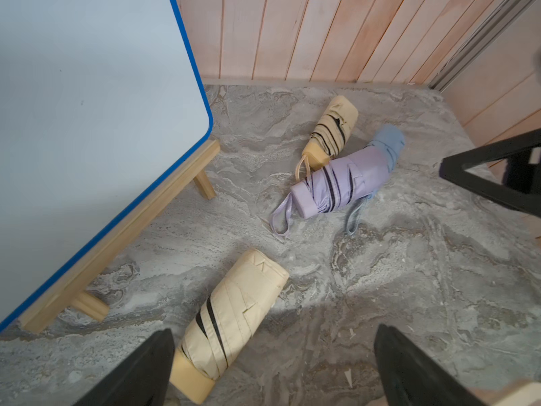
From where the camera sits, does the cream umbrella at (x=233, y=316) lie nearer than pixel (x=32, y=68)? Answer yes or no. No.
